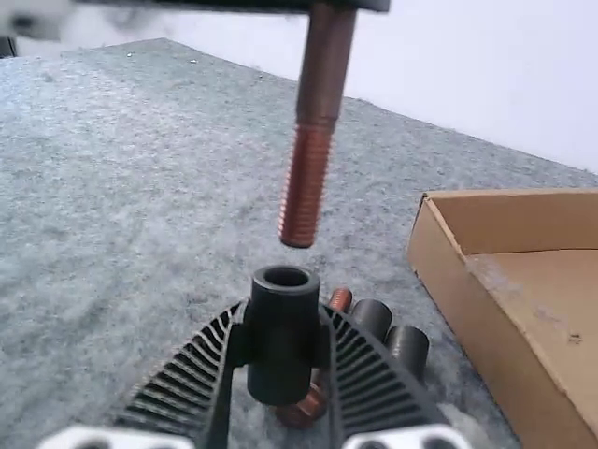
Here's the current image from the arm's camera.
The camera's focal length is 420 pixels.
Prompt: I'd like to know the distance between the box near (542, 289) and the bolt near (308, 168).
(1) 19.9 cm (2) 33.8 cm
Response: 1

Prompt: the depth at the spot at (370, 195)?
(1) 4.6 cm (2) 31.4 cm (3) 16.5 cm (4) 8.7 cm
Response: 2

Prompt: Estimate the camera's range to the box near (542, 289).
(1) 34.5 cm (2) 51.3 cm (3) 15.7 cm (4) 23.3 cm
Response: 4

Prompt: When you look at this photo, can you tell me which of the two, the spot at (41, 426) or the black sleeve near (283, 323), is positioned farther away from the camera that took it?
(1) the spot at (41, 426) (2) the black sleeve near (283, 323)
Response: 1

